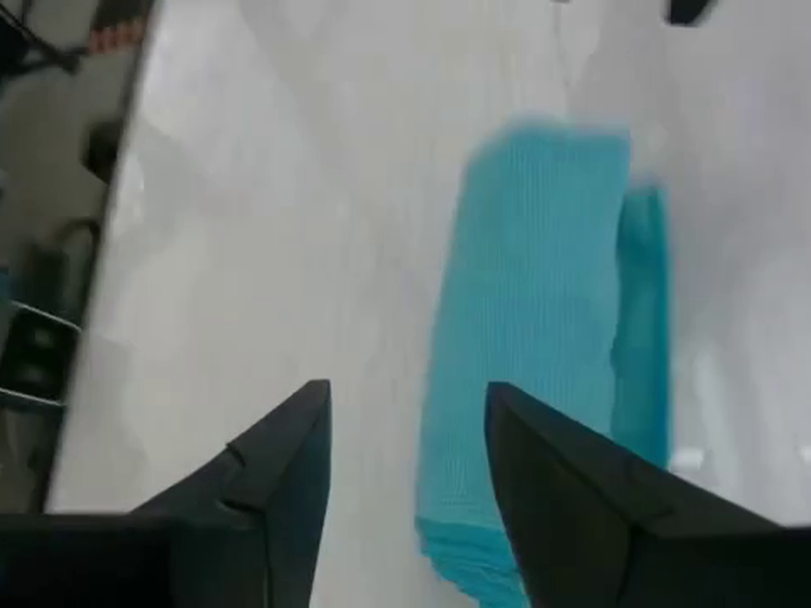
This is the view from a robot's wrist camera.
The remaining forward travel before the fingers are even with the turquoise towel at column 534, row 304 is 0.072 metres.
The left-right offset of the turquoise towel at column 534, row 304 with respect to the end effector is 0.046 metres to the right.
